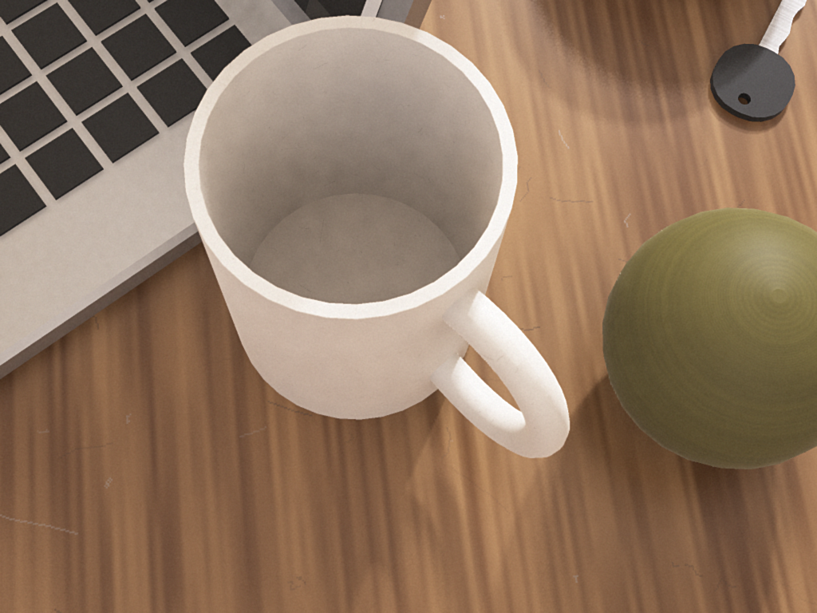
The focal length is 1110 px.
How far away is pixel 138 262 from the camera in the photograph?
1.017ft

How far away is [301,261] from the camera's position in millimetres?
320

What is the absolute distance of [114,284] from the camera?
1.013ft

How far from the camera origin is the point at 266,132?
0.892ft

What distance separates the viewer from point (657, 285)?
0.267 m

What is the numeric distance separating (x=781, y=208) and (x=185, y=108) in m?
0.180

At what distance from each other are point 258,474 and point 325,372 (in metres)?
0.055

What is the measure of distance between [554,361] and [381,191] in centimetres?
7.0

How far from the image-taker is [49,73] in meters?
0.326

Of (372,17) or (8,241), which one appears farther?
(8,241)

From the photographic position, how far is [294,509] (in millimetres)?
301

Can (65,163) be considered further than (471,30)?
No

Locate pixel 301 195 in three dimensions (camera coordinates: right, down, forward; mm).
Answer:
(-30, -32, 318)

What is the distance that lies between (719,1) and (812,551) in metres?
0.173

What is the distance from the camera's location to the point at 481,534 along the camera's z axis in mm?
301

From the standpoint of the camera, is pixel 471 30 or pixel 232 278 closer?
pixel 232 278

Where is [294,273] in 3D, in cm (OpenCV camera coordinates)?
(-3.3, -0.9, 31.8)
